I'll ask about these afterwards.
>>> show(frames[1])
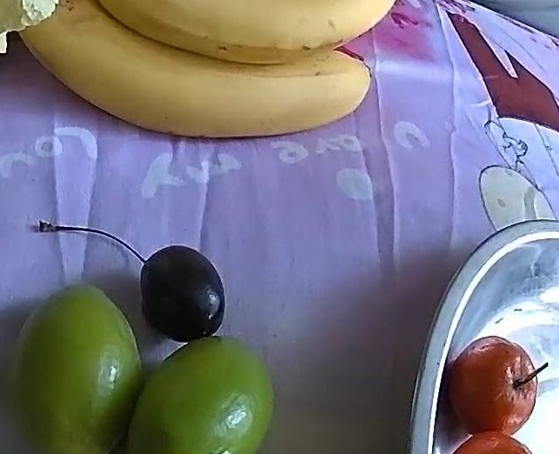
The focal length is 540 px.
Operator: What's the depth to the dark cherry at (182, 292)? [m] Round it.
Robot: 0.16 metres
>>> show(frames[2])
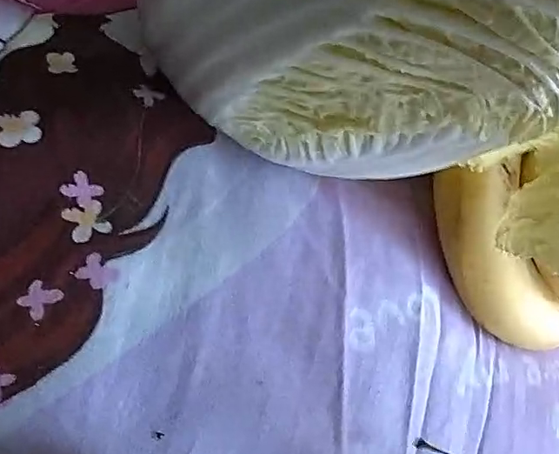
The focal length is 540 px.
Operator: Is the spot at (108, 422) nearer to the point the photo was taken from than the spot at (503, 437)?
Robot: yes
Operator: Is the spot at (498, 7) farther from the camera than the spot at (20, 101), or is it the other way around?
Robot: the spot at (20, 101)
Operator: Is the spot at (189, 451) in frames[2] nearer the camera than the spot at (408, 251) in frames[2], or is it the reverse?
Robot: the spot at (189, 451) in frames[2]
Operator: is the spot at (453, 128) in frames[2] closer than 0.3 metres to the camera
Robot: yes
